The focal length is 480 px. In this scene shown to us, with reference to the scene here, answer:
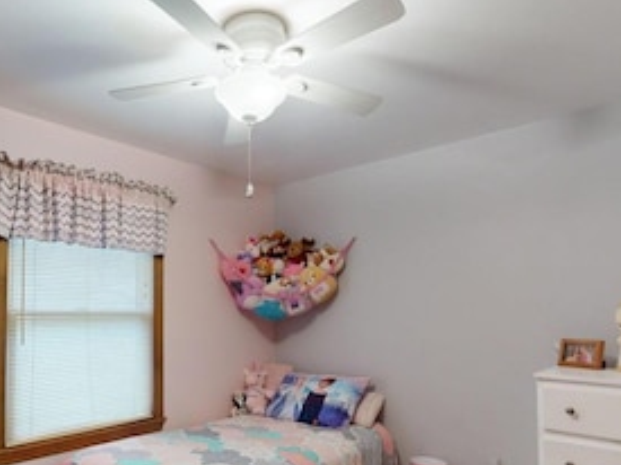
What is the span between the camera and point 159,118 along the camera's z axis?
2472 mm

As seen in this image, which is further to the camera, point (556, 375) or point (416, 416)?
point (416, 416)

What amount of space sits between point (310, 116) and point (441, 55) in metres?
0.72

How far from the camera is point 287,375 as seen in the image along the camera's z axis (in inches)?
133

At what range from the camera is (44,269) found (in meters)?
2.30

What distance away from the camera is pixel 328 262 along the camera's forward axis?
136 inches

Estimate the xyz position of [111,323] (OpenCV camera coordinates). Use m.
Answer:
(-1.20, 0.54, 2.59)

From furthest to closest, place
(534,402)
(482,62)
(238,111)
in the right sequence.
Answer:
1. (534,402)
2. (482,62)
3. (238,111)

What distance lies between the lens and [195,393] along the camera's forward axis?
302 centimetres

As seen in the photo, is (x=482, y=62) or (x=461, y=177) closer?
(x=482, y=62)

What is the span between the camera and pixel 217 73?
2.10 meters

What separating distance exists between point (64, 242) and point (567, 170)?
2655mm

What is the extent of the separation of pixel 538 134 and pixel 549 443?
63.3 inches

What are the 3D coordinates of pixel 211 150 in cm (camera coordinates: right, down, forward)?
(-68, -50, 303)

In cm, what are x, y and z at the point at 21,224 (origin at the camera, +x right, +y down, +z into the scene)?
(-146, -4, 216)

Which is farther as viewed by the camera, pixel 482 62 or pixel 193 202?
pixel 193 202

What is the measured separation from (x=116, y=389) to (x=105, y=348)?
25cm

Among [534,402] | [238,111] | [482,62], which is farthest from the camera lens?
[534,402]

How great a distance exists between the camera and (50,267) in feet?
7.63

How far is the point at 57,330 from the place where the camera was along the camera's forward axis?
230 cm

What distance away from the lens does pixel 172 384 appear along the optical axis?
2.87 meters

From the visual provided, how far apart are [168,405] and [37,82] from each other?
6.46ft

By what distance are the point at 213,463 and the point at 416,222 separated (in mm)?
1953
